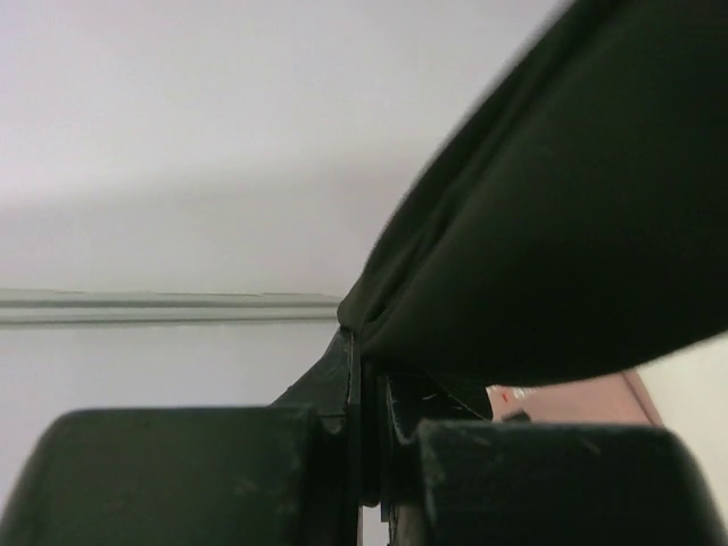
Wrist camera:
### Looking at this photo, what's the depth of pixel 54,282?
47 cm

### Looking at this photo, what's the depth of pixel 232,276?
56 cm

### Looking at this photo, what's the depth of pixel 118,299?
51 cm

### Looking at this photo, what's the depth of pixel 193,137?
37 cm

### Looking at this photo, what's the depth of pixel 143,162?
38 cm

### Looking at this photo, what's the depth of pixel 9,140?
33 cm

